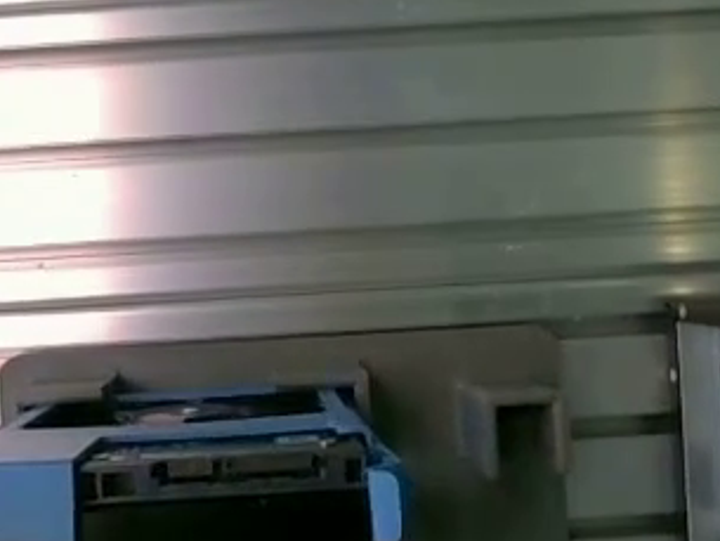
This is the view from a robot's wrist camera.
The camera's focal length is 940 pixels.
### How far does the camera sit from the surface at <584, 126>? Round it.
38 cm

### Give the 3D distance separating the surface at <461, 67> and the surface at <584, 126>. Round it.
5 cm

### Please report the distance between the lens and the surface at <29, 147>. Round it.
36 cm

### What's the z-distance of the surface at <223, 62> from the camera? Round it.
37 cm

